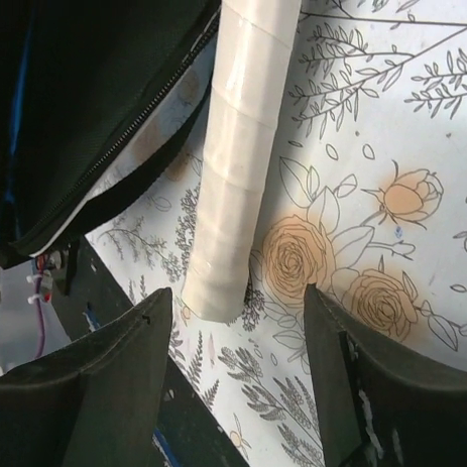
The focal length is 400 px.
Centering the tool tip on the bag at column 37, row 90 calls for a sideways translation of 10.3 cm to the left.
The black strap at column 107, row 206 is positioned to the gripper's left.
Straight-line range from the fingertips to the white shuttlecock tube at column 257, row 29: 9.2 cm.
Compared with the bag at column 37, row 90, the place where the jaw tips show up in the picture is lower.
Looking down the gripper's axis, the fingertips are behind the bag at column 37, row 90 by 10.8 cm.
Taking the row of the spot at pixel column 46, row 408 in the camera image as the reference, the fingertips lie above it.
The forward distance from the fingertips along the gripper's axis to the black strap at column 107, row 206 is 7.5 cm.
